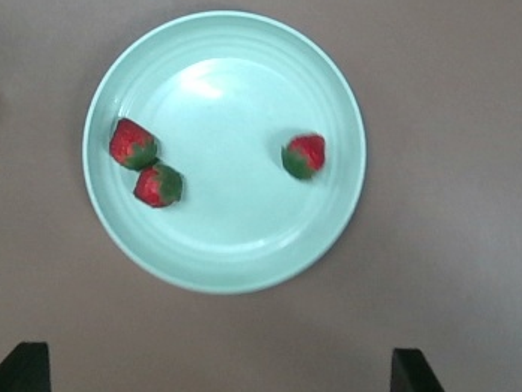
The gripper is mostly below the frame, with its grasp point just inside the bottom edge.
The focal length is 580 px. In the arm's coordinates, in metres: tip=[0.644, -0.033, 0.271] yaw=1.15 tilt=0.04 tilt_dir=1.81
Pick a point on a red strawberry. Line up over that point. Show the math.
Red strawberry: pixel (130, 142)
Where the gripper would land: (232, 222)
Gap right in the image ≈ -0.068 m
Gap up in the image ≈ 0.062 m
Image right, in the arm's axes = (cos(yaw), sin(yaw)) = (cos(1.15), sin(1.15)) = (0.408, 0.913)
Image up, in the arm's axes = (-sin(yaw), cos(yaw)) = (-0.913, 0.408)
Move = gap right × image right + gap up × image up = -0.068 × (0.408, 0.913) + 0.062 × (-0.913, 0.408) = (-0.084, -0.037) m
New position = tip + move = (0.644, -0.033) + (-0.084, -0.037) = (0.560, -0.070) m
Length of the move = √((-0.084)² + (-0.037)²) = 0.092 m
Lined up to begin with (within 0.02 m)? 0.092 ≥ 0.02, so no
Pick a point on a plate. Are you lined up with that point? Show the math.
Plate: pixel (225, 86)
Where the gripper would land: (232, 222)
Gap right in the image ≈ -0.002 m
Gap up in the image ≈ 0.101 m
Image right, in the arm's axes = (cos(yaw), sin(yaw)) = (cos(1.15), sin(1.15)) = (0.408, 0.913)
Image up, in the arm's axes = (-sin(yaw), cos(yaw)) = (-0.913, 0.408)
Move = gap right × image right + gap up × image up = -0.002 × (0.408, 0.913) + 0.101 × (-0.913, 0.408) = (-0.093, 0.039) m
New position = tip + move = (0.644, -0.033) + (-0.093, 0.039) = (0.551, 0.006) m
Length of the move = √((-0.093)² + 0.039²) = 0.101 m
Lined up (within 0.02 m)? 0.101 ≥ 0.02, so no
